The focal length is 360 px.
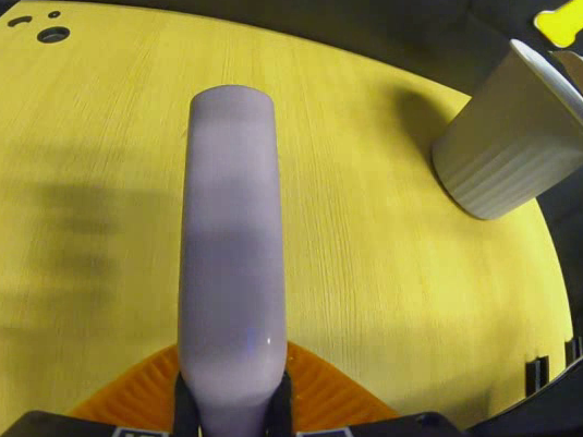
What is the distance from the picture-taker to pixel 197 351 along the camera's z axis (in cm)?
10.4

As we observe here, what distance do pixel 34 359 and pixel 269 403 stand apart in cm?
24.7

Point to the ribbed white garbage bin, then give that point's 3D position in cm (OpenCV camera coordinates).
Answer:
(512, 141), at (30.2, -10.5, 38.9)

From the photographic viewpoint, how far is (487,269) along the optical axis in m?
0.484

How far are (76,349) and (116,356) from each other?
3.6 cm

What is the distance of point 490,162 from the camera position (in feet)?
1.419

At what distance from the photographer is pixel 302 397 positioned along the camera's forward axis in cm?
10.4

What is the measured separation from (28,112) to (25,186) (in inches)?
4.82

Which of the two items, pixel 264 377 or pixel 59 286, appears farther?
pixel 59 286

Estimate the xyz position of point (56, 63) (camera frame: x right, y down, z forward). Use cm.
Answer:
(-32.0, -24.2, 35.7)

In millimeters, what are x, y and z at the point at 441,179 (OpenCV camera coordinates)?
(244, -65, 522)

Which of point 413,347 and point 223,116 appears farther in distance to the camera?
point 413,347

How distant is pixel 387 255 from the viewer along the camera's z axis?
41.7cm

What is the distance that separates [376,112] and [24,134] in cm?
51.9

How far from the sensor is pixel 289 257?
14.35 inches

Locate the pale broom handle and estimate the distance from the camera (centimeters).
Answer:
(232, 234), 11.9 centimeters

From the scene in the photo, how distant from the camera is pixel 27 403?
0.636ft

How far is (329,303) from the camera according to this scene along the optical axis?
0.358m

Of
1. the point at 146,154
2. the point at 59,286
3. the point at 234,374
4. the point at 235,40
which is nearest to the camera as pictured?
the point at 234,374
